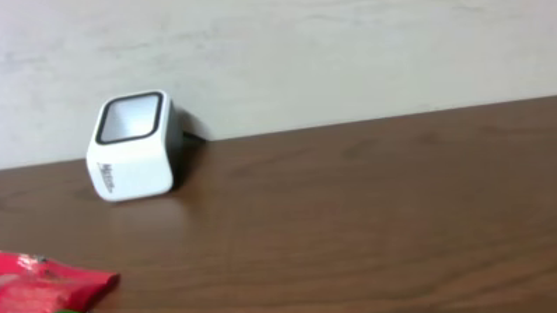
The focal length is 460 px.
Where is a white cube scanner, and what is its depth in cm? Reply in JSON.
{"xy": [133, 155], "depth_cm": 48.2}
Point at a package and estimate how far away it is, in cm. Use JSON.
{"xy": [24, 287], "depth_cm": 34.0}
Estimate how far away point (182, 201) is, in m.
0.492
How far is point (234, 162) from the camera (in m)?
0.555
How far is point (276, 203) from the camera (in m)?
0.461
